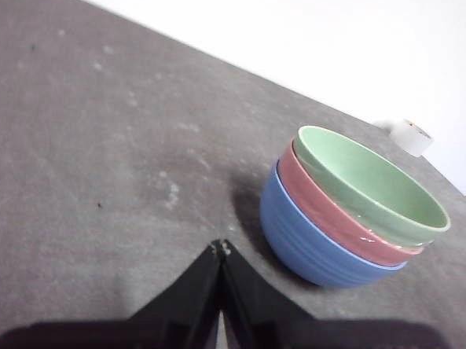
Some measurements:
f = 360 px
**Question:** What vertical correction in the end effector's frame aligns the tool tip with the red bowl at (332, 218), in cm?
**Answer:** Down by 5.1 cm.

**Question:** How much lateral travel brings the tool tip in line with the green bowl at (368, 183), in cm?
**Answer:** Right by 16.1 cm.

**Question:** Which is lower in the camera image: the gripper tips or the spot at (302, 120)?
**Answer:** The gripper tips.

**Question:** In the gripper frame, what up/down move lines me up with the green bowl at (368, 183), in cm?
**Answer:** Down by 6.9 cm.

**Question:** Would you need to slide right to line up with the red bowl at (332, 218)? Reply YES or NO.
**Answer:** YES.

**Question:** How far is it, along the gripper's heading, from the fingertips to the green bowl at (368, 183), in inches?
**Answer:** 9.8 in.

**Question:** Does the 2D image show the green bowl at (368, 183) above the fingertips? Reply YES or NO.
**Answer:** YES.

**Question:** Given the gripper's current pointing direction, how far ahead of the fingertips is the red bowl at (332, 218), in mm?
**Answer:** 128 mm.

